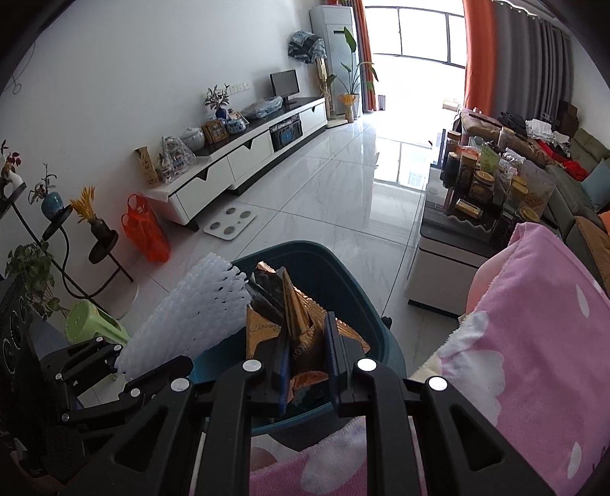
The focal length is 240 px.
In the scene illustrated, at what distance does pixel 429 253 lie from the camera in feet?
2.140

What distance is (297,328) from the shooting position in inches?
4.09

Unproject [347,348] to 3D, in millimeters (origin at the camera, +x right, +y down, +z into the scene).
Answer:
(17, 35, 93)

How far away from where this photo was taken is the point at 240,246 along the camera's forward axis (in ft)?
4.244

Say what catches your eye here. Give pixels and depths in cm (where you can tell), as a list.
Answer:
- gold-and-brown foil wrapper (294,324): 10.4 cm
- pink blanket (533,343)

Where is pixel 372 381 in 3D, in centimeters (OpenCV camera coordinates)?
(2.2, 4.0, 7.0)

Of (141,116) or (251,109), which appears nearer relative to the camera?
(141,116)

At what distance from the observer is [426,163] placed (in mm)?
1777

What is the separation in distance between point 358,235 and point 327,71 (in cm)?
238.2

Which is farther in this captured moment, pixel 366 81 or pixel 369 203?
pixel 366 81

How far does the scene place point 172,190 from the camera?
1.154 meters

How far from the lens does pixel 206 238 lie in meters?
1.378

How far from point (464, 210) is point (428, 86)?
3.783m

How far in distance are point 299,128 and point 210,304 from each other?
2.236 meters

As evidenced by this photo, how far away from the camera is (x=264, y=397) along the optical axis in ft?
0.218

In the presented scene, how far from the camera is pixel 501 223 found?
2.046ft

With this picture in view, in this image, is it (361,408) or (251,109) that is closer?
(361,408)

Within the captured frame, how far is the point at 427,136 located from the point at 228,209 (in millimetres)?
2381
